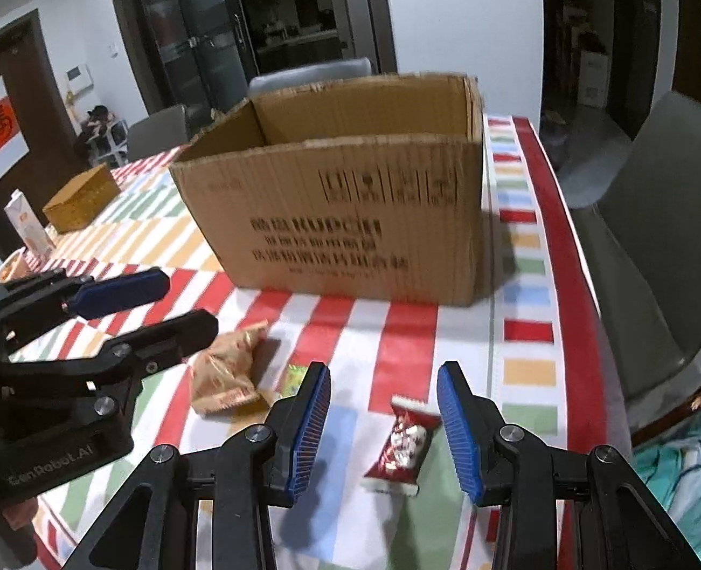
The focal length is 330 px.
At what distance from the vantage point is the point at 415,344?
248 mm

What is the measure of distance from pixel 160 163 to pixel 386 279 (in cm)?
79.5

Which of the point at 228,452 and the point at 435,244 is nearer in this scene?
the point at 228,452

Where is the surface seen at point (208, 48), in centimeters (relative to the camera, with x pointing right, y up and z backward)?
(-80.5, 125.4, -133.5)

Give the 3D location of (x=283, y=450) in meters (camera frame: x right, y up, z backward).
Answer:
(-0.017, -0.039, -0.071)

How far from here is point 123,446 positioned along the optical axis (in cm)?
7.2

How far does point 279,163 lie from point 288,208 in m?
0.037

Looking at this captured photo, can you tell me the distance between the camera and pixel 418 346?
0.807ft

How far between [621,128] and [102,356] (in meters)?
3.396

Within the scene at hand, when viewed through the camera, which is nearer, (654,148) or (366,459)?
(366,459)

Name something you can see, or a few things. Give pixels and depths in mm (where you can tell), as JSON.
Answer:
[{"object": "green packet", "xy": [292, 378]}, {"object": "carton", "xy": [28, 222]}, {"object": "red snack packet", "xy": [403, 443], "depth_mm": 181}, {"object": "small woven box", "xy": [82, 198]}, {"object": "tan packet", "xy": [228, 368], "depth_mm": 228}, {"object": "table", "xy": [536, 372], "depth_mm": 207}]

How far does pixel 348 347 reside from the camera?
0.260 m

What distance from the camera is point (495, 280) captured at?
0.272 meters

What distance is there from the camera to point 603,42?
1811mm

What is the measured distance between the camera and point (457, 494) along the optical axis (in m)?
0.168

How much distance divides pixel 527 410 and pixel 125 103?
249.4cm

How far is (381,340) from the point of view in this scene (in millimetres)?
257

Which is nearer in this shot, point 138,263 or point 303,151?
point 303,151
